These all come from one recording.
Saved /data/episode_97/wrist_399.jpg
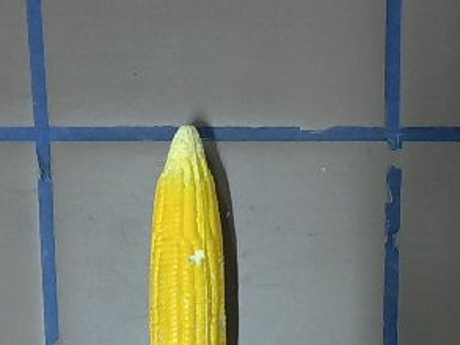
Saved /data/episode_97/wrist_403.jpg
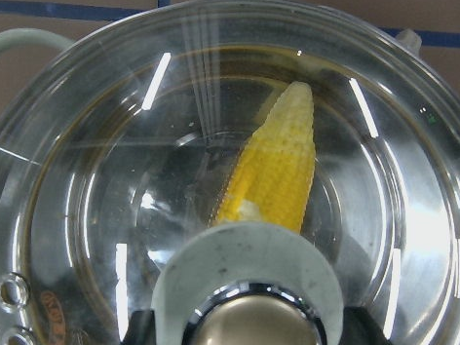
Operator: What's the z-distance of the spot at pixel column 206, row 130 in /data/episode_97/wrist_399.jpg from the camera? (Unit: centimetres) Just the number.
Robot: 49.8
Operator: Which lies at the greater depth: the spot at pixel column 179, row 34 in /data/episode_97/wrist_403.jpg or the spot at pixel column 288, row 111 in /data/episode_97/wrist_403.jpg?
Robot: spot at pixel column 288, row 111 in /data/episode_97/wrist_403.jpg
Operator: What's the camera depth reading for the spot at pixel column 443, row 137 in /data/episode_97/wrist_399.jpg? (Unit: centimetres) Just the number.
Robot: 47.6
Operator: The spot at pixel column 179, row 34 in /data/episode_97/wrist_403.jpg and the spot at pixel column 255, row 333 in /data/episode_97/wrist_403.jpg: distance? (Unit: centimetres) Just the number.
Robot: 12.8
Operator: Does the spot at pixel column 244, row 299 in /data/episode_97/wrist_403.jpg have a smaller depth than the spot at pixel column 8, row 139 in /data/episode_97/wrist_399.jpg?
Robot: yes
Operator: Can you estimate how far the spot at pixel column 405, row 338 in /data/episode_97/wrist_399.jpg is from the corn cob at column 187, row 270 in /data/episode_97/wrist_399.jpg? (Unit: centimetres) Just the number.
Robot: 15.9
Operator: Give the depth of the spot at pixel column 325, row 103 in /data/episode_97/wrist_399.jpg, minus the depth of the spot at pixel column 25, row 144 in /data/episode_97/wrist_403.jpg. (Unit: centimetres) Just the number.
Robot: 28.7
